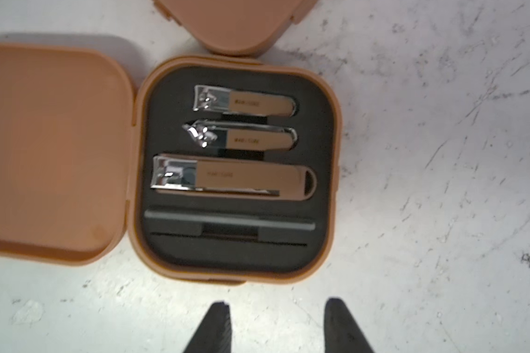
Q1. What is the lateral distance, with direction, from the gripper tips to the small clipper at x=222, y=100 in millimeters?
A1. left 29 millimeters

Q2. Compute the x-y correction (end-effector frame, no approach) needed to point the gripper at the brown case at x=36, y=145. (in millimeters)
A2. left 132 millimeters, up 9 millimeters

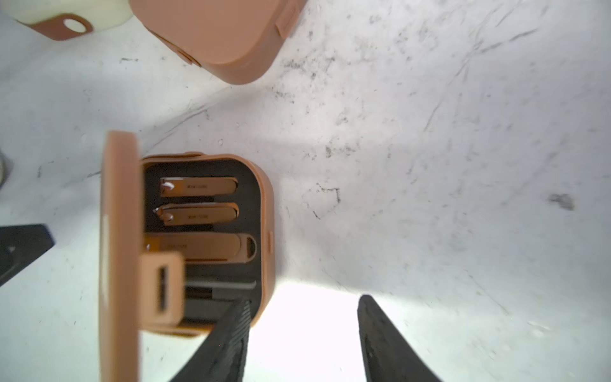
Q3. What is the lateral distance, with direction, from the gripper tips to the brown case at x=228, y=36 in millimeters?
A3. left 46 millimeters

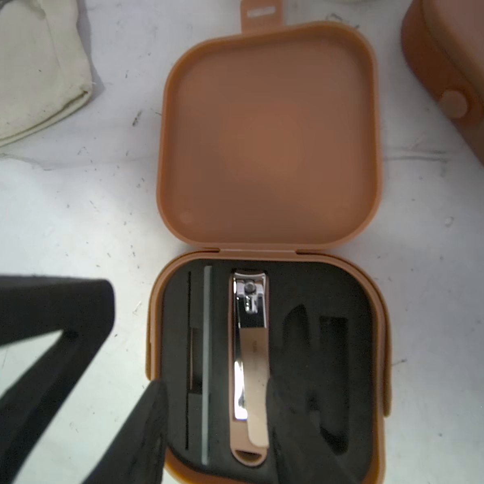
Q4. What is the lateral distance, with direction, from the gripper tips to the brown rounded-square hinged case at x=271, y=148 in millimeters?
A4. right 28 millimeters

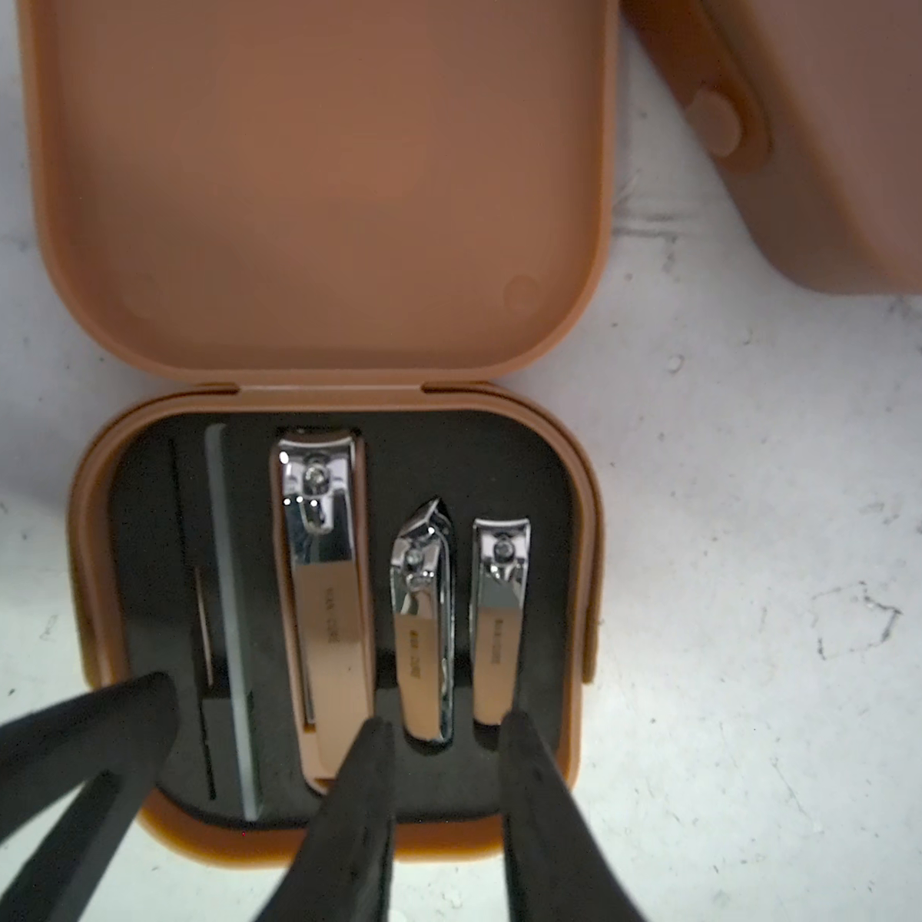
Q5. What is the lateral distance, with direction, from the gripper tips to the small clipper at x=422, y=542 in millimeters?
A5. left 5 millimeters

